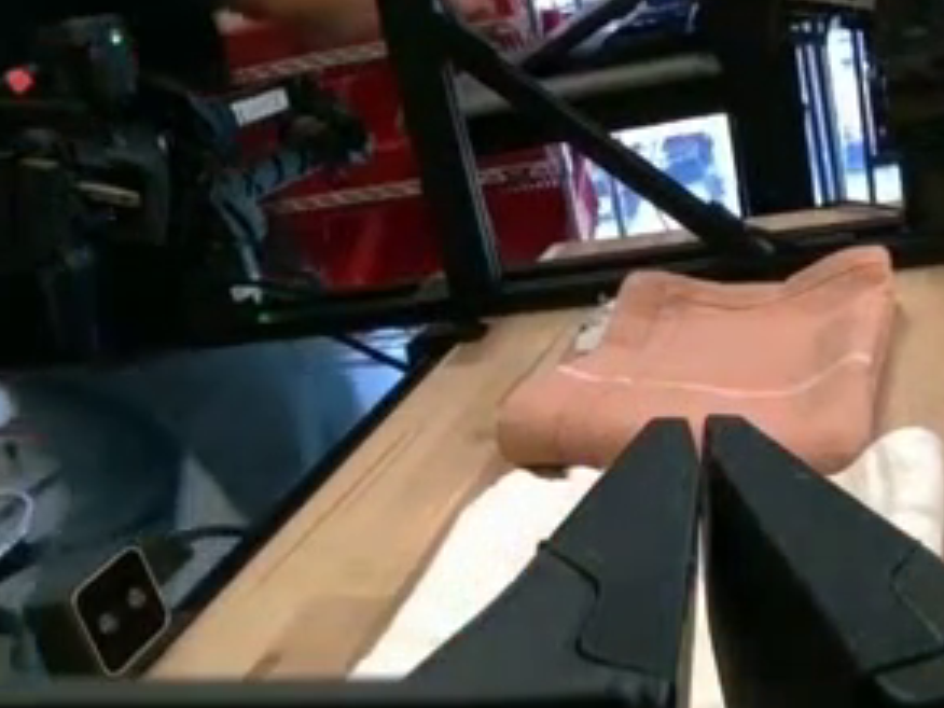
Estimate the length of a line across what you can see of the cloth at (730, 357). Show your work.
Real size ≈ 19.4 cm
Opposite edges: (571, 355), (884, 359)
Size in the image = √((884 − 571)² + (359 − 355)²) = 313 px
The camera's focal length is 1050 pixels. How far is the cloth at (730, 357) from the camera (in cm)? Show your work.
Distance = focal length × real size ÷ size in the image = 1050 × 19.4 ÷ 313 = 65.1 cm
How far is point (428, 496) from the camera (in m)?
0.545
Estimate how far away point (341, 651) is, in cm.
42.5
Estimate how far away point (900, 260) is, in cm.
73.1
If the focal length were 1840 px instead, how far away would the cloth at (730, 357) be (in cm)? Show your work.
Distance = focal length × real size ÷ size in the image = 1840 × 19.4 ÷ 313 = 114.0 cm
